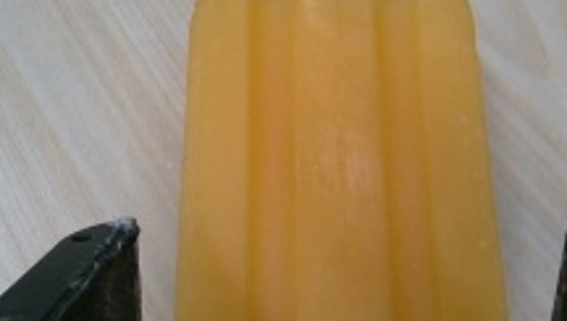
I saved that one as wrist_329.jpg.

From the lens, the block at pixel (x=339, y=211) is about 5.0in away.
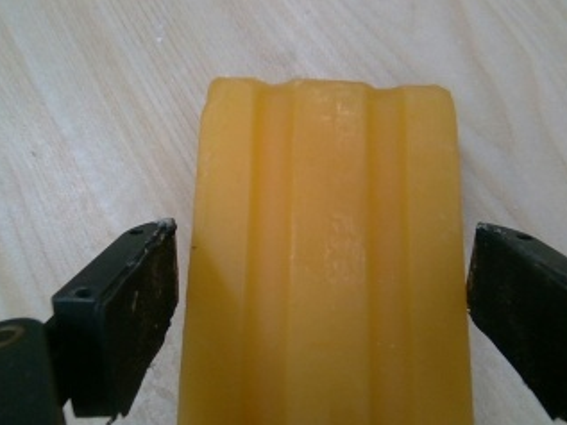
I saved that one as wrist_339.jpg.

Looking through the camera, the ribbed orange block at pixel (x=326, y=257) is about 4.0in away.
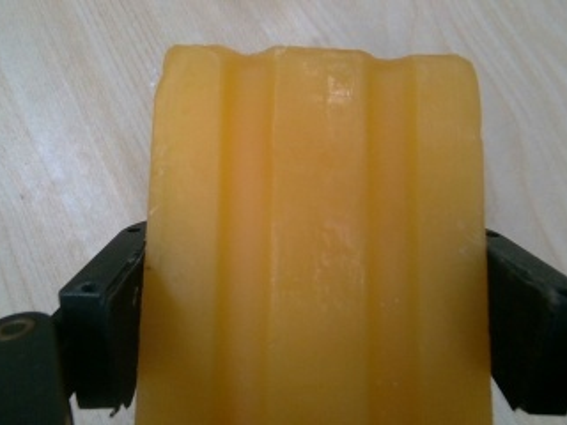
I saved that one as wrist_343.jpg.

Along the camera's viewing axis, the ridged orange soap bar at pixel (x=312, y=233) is 2.9in out.
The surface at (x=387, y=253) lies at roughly 3.0in from the camera.
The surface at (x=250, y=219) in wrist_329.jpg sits 5.0in from the camera.
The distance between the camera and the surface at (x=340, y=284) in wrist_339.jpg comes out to 3.9in.
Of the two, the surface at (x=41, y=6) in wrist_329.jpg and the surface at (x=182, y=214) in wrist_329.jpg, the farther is the surface at (x=41, y=6) in wrist_329.jpg.
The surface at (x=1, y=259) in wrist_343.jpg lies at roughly 5.0in from the camera.
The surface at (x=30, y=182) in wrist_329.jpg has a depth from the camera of 6.3in.
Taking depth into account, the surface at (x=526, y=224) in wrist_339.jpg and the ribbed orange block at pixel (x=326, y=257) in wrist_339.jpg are 3.2in apart.
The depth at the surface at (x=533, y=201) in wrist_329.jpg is 6.4in.
